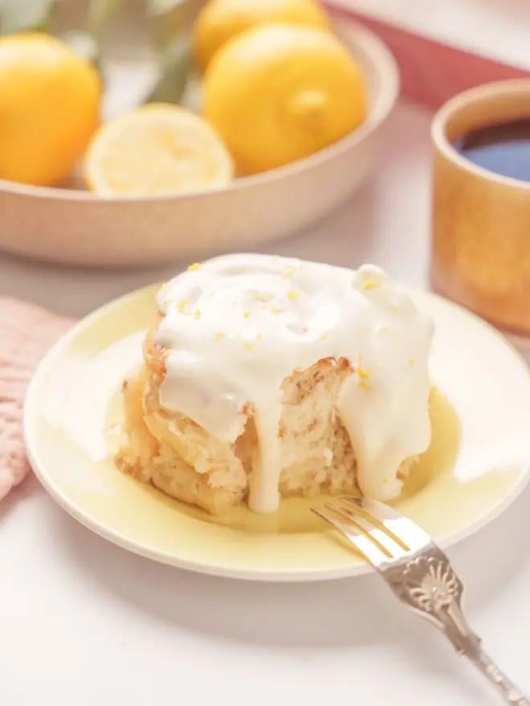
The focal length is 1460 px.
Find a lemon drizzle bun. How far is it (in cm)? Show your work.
Position in the image: (288, 336)
Edge pixels: (158, 307), (428, 403)
Size in the image = sqrt((428 - 158)^2 + (403 - 307)^2) = 287 px
Physical size: about 9.0 cm
Distance = focal length * physical size / size in the image = 1460 * 9.0 / 287 = 45.8 cm
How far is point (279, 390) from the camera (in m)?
0.445
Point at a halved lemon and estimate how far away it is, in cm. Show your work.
Position in the image: (156, 153)
Edge pixels: (86, 156), (227, 150)
Size in the image = sqrt((227 - 86)^2 + (156 - 150)^2) = 141 px
Physical size: about 5.5 cm
Distance = focal length * physical size / size in the image = 1460 * 5.5 / 141 = 57.0 cm
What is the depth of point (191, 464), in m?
0.455
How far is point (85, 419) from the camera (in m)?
0.479
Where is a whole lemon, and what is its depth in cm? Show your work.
Position in the image: (283, 94)
Edge pixels: (205, 116), (361, 73)
Size in the image = sqrt((361 - 205)^2 + (116 - 73)^2) = 162 px
Physical size: about 6.4 cm
Distance = focal length * physical size / size in the image = 1460 * 6.4 / 162 = 57.7 cm
